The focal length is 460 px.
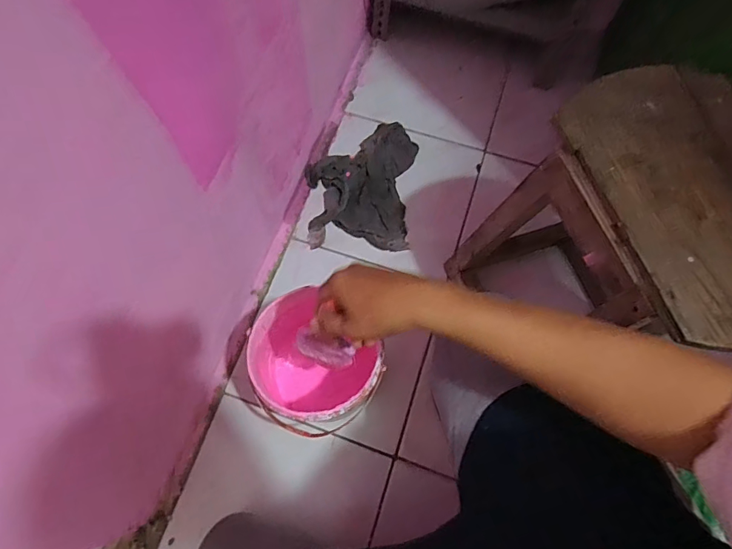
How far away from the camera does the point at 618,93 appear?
493 mm

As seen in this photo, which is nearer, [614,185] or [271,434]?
[614,185]

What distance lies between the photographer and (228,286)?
2.338ft

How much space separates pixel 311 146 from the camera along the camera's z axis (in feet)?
2.869

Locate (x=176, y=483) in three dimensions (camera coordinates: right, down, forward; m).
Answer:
(-0.296, 0.325, 0.705)

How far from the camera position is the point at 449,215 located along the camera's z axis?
87.7 cm

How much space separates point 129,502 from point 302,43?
0.680 m

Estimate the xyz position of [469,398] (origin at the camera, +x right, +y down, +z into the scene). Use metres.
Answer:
(0.109, 0.131, 0.493)

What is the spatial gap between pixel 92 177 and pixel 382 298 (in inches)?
10.29

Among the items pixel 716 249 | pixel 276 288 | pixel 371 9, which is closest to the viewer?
pixel 716 249

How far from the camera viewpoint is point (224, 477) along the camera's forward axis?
2.359 ft

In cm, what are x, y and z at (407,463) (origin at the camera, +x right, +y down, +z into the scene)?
(6.4, 29.7, 72.9)

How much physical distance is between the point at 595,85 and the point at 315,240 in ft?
1.677

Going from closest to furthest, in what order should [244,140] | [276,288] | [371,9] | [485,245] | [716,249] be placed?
[716,249] < [244,140] < [485,245] < [276,288] < [371,9]

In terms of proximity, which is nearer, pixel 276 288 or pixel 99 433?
pixel 99 433

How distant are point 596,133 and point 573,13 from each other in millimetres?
490

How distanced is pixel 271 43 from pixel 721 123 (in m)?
0.499

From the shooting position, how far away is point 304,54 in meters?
0.684

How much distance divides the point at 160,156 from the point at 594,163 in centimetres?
41.8

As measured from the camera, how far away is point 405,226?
0.872m

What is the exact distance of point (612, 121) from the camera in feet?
1.576

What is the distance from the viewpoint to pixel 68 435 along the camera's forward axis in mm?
410

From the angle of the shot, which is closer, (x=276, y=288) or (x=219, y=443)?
(x=219, y=443)
